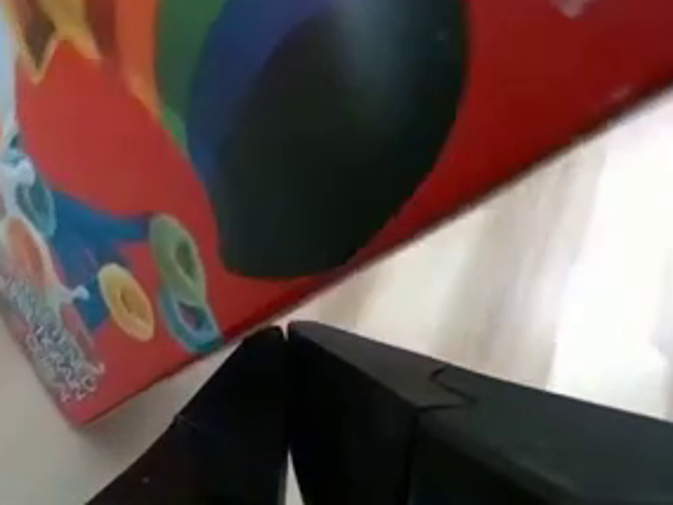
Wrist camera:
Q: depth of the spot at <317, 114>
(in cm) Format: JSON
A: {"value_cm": 6.2}
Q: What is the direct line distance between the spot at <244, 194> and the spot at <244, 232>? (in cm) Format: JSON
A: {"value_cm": 0.4}
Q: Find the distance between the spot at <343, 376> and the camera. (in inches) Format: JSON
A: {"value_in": 3.3}
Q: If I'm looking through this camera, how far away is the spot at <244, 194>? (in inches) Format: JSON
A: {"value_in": 2.7}
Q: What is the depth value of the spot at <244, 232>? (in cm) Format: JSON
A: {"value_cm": 7.1}
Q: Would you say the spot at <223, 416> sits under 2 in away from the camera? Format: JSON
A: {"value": false}
